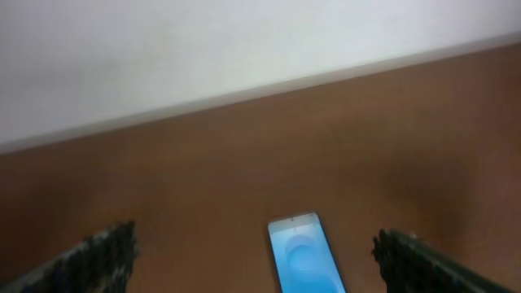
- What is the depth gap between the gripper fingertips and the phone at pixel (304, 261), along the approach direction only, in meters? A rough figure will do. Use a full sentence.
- Looking down the gripper's axis, the fingertips are behind the phone at pixel (304, 261) by 0.17 m.
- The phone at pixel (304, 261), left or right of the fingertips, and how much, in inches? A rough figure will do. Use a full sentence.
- In the left-right direction, the phone at pixel (304, 261) is displaced from the claw by 2 in to the right.
